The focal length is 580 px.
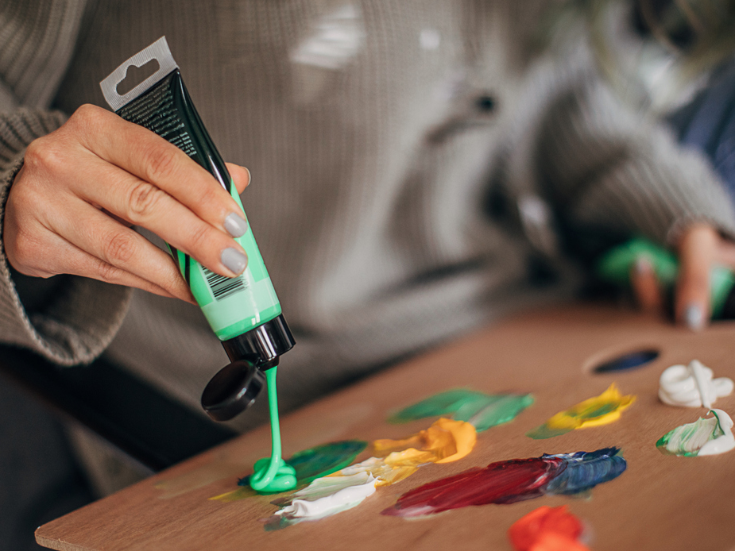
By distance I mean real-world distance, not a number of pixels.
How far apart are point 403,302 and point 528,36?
37cm

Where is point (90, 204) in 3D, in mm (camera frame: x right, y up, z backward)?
(-151, 39, -317)

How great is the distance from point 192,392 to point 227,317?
1.04 ft

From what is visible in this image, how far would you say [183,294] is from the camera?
13.0 inches

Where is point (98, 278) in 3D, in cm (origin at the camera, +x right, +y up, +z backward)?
(-16, 0, -34)

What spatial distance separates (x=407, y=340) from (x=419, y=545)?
0.46 metres

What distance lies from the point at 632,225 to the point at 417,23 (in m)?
0.37

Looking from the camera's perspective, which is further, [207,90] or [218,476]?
[207,90]

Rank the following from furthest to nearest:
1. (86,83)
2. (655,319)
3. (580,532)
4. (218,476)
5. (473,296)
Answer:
(473,296) > (655,319) > (86,83) > (218,476) > (580,532)

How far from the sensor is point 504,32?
0.69 meters

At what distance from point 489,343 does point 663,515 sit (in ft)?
1.26

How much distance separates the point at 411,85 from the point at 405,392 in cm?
32

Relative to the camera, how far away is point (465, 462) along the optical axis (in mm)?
343

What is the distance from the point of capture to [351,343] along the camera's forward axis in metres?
0.68

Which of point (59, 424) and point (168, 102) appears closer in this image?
point (168, 102)

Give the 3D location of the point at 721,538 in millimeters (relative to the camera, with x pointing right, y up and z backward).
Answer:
(141, -105, -226)

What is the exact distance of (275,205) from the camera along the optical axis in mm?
616

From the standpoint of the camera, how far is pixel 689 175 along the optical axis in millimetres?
674

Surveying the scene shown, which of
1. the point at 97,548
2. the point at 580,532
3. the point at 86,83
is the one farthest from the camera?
the point at 86,83

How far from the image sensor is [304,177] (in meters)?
0.61

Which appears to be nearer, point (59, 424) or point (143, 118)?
point (143, 118)

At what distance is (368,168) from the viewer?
0.62 m

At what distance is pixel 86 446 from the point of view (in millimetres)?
634
